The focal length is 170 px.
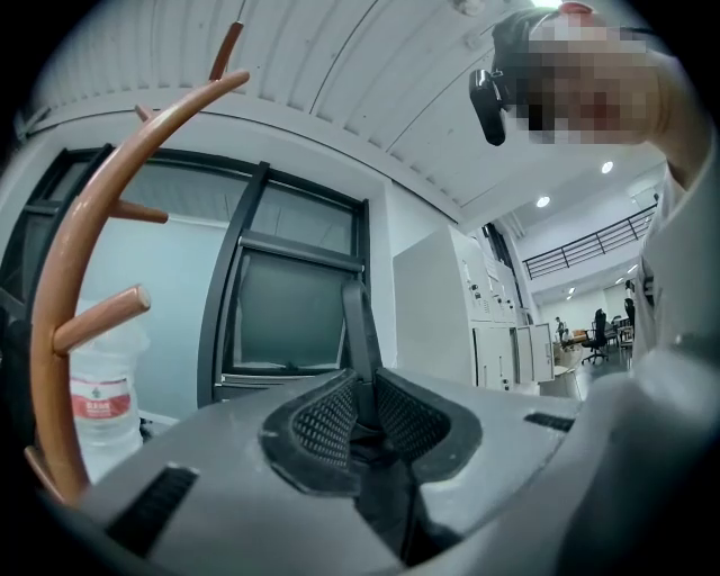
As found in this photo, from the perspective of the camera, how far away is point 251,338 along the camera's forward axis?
966 millimetres

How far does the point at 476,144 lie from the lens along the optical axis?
111.9cm

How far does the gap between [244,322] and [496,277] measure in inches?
64.74

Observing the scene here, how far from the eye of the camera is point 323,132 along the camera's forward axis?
104.9 centimetres

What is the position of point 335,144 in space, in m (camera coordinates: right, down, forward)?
(-0.201, -1.127, 1.112)

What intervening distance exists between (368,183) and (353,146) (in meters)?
0.343

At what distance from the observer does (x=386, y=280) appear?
1.089 meters

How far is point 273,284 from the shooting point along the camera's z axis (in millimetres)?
1047

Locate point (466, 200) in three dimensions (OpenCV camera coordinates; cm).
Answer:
(132.5, -107.7, 181.0)

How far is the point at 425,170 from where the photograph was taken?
1.486 m

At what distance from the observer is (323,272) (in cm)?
121.3

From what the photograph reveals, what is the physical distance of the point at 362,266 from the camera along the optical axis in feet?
4.209

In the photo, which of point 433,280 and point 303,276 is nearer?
point 433,280

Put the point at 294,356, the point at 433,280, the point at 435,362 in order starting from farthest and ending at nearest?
1. the point at 294,356
2. the point at 433,280
3. the point at 435,362

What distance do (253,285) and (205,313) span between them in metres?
0.358

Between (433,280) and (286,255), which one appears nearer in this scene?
(433,280)

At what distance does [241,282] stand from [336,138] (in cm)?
130.4
